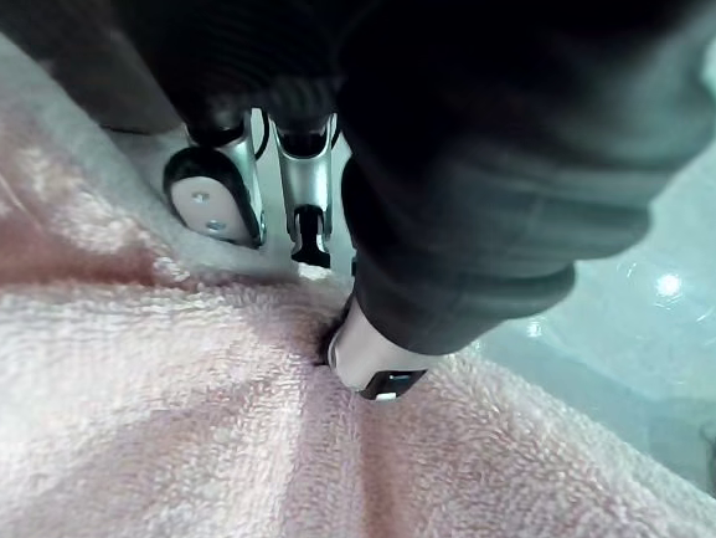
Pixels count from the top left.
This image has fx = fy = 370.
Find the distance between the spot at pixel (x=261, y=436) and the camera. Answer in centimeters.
10.1 cm.
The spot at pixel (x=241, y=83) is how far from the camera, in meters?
0.074 m.
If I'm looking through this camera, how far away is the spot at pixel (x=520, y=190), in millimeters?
54 mm.
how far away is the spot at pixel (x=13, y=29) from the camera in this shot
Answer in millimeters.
100 mm.
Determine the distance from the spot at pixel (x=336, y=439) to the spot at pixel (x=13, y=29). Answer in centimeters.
14.2 cm.
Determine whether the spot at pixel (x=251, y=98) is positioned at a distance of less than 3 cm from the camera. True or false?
False.
